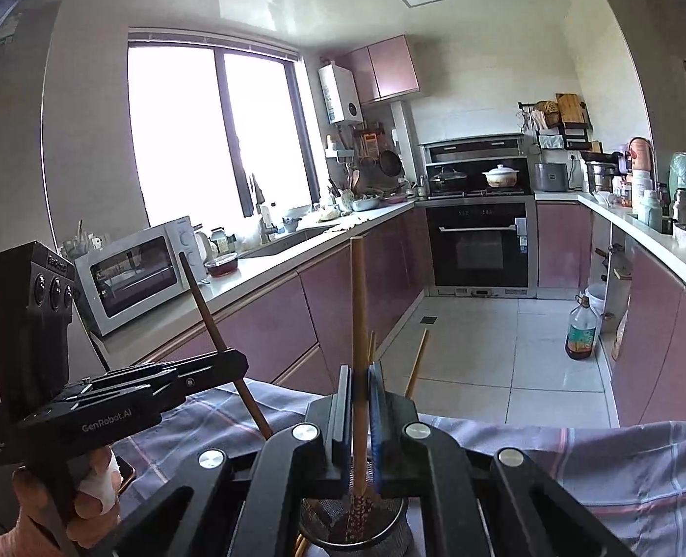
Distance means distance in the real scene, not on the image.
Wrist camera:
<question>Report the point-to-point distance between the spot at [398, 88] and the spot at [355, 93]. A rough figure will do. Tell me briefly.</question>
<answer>Close to 0.4m.</answer>
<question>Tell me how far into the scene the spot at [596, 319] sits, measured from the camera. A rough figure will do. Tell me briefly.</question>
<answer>That's 1.2m.</answer>
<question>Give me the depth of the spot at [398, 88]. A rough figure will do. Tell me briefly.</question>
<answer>Close to 2.2m.</answer>
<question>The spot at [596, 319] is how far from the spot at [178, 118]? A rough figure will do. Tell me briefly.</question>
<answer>They're about 2.5m apart.</answer>
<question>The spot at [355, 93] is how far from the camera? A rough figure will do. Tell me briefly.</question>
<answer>The depth is 2.3m.</answer>
